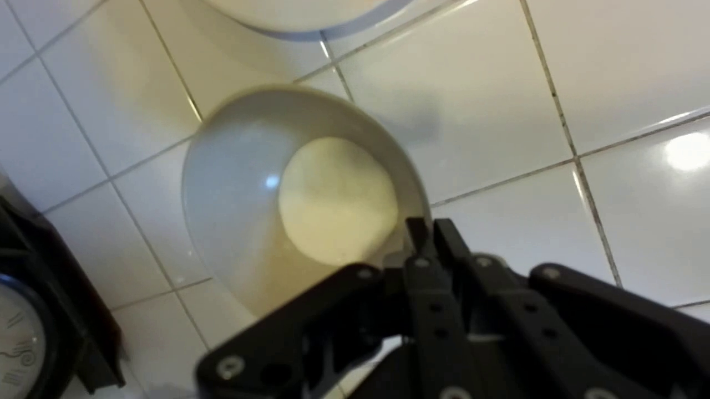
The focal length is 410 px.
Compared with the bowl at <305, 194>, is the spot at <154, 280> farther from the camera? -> Yes
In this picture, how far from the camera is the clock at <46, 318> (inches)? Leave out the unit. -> 14.3
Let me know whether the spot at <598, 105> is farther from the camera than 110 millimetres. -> Yes
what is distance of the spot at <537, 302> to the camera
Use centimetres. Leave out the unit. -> 10.0
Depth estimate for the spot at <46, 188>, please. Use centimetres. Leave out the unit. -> 37.3
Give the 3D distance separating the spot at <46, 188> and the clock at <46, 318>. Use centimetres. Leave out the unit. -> 11.8
